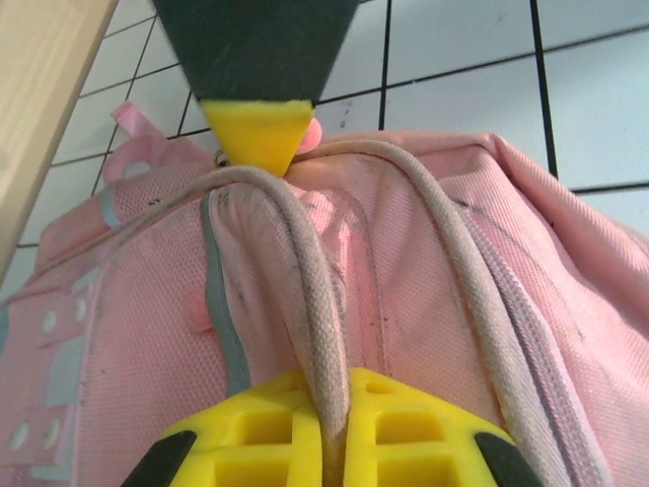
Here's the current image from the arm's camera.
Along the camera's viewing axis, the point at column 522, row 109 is 24 cm out.
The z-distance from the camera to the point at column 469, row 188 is 12 cm.
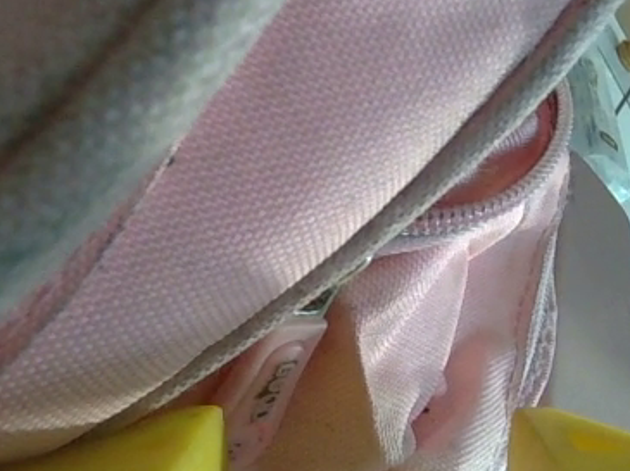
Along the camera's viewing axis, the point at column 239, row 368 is 10 cm out.
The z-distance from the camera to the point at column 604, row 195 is 35 cm.
